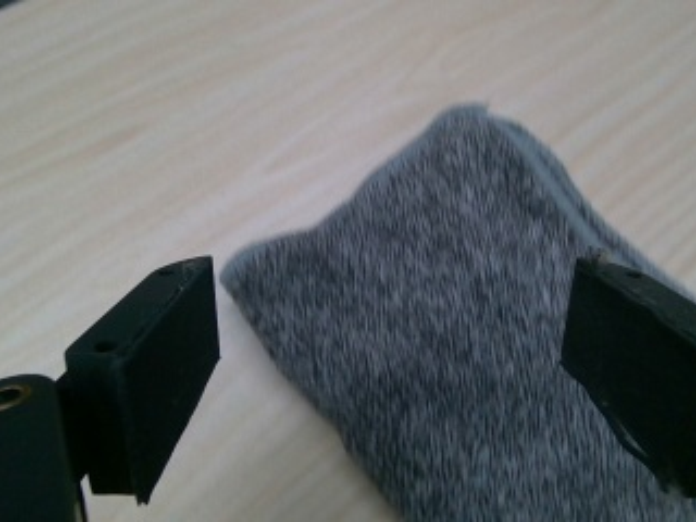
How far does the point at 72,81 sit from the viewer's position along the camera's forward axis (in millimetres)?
230

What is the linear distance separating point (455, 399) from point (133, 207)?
151 millimetres

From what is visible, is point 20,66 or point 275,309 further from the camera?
point 20,66

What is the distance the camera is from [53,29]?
244 mm

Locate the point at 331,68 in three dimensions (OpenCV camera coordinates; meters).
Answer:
(-0.008, -0.094, 0.229)

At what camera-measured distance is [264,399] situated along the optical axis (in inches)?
6.66

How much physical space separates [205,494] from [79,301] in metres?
0.09

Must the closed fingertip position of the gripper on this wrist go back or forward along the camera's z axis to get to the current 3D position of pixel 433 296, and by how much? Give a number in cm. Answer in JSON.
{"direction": "forward", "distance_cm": 6.5}

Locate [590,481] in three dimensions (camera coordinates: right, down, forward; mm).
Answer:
(80, 73, 154)

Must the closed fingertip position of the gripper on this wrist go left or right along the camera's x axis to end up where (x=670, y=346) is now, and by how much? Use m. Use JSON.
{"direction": "right", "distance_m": 0.037}

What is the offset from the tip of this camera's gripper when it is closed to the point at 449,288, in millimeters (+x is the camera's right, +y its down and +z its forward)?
(28, 3, 66)

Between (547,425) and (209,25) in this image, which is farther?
(209,25)

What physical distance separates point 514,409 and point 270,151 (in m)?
0.14

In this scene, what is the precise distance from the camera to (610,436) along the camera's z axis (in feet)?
0.52

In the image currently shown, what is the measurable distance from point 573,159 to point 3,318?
243 mm

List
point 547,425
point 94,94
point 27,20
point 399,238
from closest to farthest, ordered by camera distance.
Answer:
point 547,425, point 399,238, point 94,94, point 27,20

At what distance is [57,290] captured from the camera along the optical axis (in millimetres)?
187

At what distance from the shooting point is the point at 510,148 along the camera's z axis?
20.1 centimetres

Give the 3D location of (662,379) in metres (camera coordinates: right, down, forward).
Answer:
(0.048, 0.018, 0.071)

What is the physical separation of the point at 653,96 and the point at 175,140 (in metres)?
0.22

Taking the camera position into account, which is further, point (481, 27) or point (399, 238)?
point (481, 27)

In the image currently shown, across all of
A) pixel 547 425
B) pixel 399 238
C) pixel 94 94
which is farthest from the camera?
pixel 94 94

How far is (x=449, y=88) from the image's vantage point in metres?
0.22

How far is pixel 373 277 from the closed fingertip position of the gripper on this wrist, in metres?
0.07

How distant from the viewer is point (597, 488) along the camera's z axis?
0.502 ft

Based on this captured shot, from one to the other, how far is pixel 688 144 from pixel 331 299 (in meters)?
0.17

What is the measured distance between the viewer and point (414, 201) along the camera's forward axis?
0.641 feet
